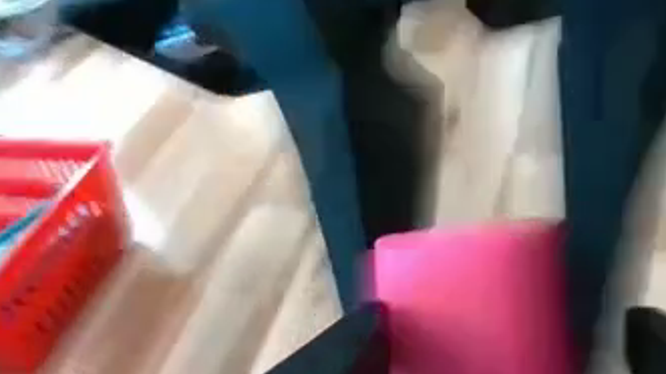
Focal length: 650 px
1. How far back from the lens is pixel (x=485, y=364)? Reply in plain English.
The estimated depth of pixel (x=485, y=364) from the camera is 9.8 centimetres.
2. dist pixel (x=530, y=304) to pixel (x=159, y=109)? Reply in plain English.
The distance separating pixel (x=530, y=304) and pixel (x=159, y=109) is roughly 43.8 centimetres.
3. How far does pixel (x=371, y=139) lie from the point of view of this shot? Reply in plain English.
Looking through the camera, pixel (x=371, y=139) is about 12.8 centimetres away.
